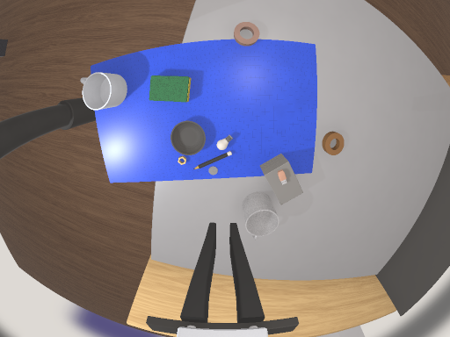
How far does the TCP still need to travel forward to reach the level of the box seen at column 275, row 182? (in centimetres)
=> 25.6 cm
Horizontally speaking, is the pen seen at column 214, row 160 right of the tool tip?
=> no
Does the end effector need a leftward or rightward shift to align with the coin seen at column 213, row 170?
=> left
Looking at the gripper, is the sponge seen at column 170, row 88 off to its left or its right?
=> left
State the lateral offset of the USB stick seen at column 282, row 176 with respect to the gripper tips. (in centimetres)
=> right: 13.3 cm
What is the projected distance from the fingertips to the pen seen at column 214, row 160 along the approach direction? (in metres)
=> 0.311 m
